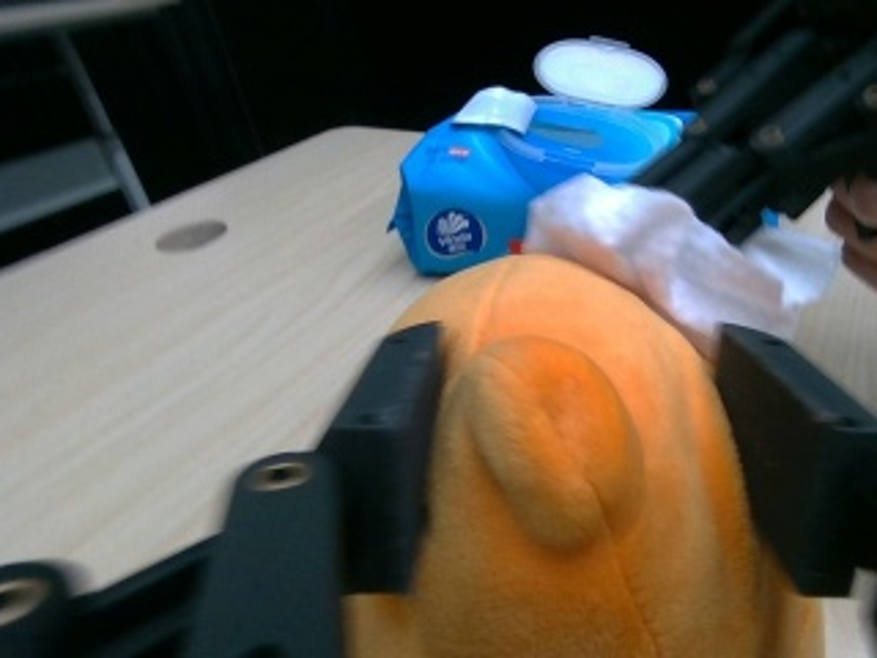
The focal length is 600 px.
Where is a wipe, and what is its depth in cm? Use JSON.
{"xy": [626, 228], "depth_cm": 12.1}
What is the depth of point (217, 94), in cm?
147.5
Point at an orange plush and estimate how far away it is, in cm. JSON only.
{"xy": [596, 557], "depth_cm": 7.9}
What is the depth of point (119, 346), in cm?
32.2
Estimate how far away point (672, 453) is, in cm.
8.4
